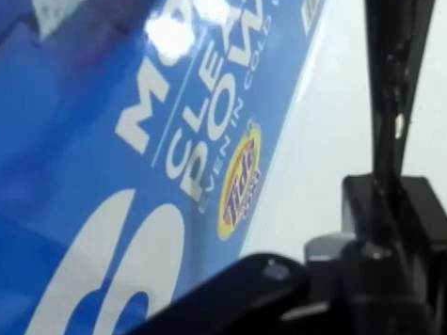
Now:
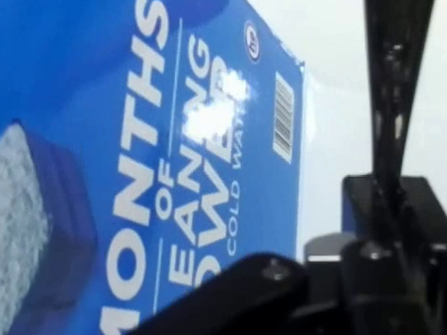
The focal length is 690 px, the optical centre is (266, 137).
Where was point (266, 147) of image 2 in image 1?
[296, 7]
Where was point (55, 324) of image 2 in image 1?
[105, 42]
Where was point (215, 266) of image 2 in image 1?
[231, 89]
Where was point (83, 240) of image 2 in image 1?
out of view
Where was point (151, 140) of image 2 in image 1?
out of view
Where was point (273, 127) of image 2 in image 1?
out of view
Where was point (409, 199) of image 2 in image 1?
on the gripper
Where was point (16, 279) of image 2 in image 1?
out of view
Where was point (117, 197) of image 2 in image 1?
out of view
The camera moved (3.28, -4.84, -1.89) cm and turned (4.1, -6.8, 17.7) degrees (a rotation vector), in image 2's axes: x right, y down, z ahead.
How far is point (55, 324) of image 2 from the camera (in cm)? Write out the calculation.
Same point in image 1: (105, 42)
Lens distortion: small
With the camera's turn undone = (105, 42) rotated by (-4.1, 6.8, -17.7) degrees = (176, 132)
Shift in y = 132 − 324 = -192 px
Pixels from centre = 132 − 137 = -5 px
Depth = (focal length × move down − pixels from centre × move ahead) / shift = (690 × (-4.84) − (-5) × (-1.89)) / (-192) = (-3339.6 − 9.45) / (-192) = -3349.05 / (-192) = 17.4 cm
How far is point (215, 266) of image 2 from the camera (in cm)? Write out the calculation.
Same point in image 1: (231, 89)
Lens distortion: small
With the camera's turn undone = (231, 89) rotated by (-4.1, 6.8, -17.7) degrees = (306, 138)
Shift in y = 138 − 266 = -128 px
Pixels from centre = 138 − 137 = 1 px
Depth = (focal length × move down − pixels from centre × move ahead) / shift = (690 × (-4.84) − 1 × (-1.89)) / (-128) = (-3339.6 − (-1.89)) / (-128) = -3337.71 / (-128) = 26.1 cm
